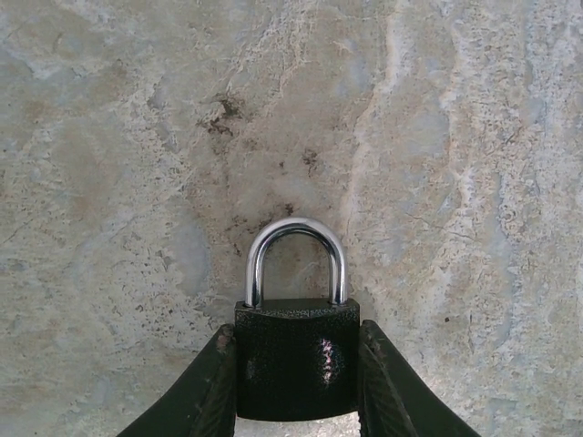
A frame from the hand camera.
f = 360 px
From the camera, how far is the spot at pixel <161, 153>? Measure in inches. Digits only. 3.8
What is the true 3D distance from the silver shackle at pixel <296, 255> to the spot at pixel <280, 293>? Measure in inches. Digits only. 0.5
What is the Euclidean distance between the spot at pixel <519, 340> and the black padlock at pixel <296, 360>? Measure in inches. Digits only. 2.7
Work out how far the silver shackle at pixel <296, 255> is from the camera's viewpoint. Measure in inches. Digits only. 3.9
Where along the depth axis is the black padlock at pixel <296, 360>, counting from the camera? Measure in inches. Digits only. 3.4
